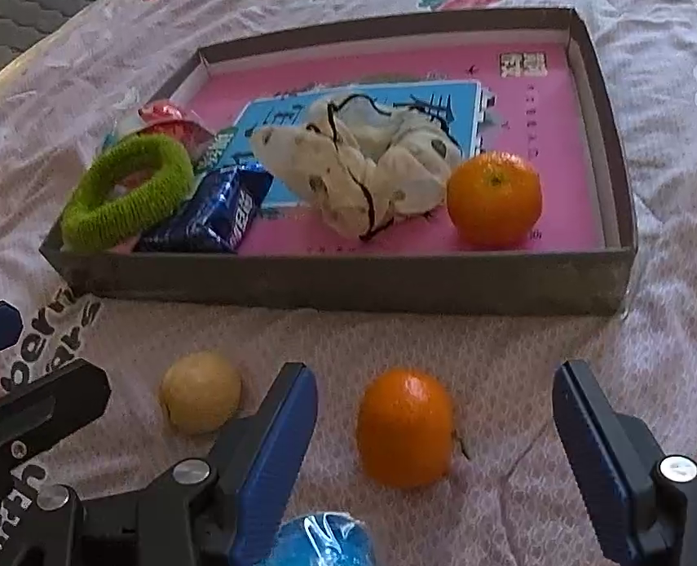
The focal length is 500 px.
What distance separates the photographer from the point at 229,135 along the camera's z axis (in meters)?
0.328

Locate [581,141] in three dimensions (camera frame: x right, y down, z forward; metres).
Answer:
(0.121, -0.074, 0.235)

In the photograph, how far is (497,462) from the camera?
6.15 inches

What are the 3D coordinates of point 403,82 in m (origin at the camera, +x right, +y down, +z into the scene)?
(0.034, -0.132, 0.312)

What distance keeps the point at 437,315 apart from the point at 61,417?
14.4 cm

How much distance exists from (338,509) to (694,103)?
0.964ft

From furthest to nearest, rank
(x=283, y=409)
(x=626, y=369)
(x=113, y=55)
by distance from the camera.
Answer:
(x=113, y=55), (x=626, y=369), (x=283, y=409)

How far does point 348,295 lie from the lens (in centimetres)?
20.6

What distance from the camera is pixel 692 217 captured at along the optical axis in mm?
191

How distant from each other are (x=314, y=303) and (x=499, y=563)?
128 mm

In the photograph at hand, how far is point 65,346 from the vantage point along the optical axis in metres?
0.242

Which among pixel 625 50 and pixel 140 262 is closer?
pixel 140 262

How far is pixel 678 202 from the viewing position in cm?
19.8

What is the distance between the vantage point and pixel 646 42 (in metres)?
0.292

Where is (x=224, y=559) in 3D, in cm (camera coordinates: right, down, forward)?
(-2.1, 4.2, 6.7)

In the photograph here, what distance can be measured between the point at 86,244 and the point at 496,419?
20.2 centimetres

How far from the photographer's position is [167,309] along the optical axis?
0.791 ft

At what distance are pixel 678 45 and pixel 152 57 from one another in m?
0.478

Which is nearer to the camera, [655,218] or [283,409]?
[283,409]

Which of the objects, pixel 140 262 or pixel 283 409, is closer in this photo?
pixel 283 409

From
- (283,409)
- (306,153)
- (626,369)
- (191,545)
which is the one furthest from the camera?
(306,153)

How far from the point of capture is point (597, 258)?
0.158m

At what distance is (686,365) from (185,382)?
0.190 metres
